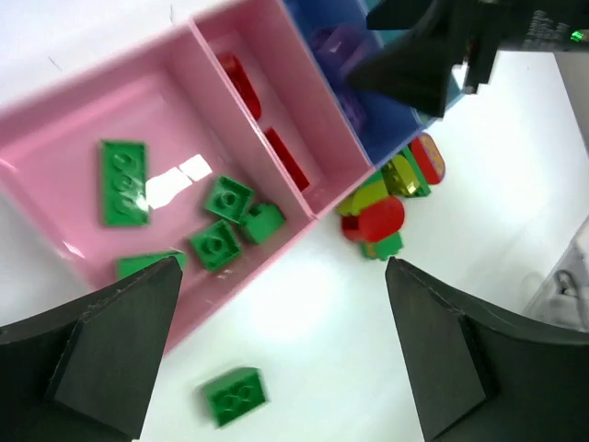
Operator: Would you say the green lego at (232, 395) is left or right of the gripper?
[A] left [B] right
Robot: [A]
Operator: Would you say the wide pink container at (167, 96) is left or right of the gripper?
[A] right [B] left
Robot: [B]
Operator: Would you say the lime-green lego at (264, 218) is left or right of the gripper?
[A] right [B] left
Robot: [B]
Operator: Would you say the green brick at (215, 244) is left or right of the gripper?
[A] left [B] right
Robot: [A]
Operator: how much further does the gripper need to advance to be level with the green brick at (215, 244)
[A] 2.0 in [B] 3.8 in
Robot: [B]
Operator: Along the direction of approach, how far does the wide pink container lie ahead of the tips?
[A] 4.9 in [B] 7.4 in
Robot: [B]
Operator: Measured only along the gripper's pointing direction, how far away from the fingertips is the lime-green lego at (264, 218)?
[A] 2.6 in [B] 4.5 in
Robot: [B]
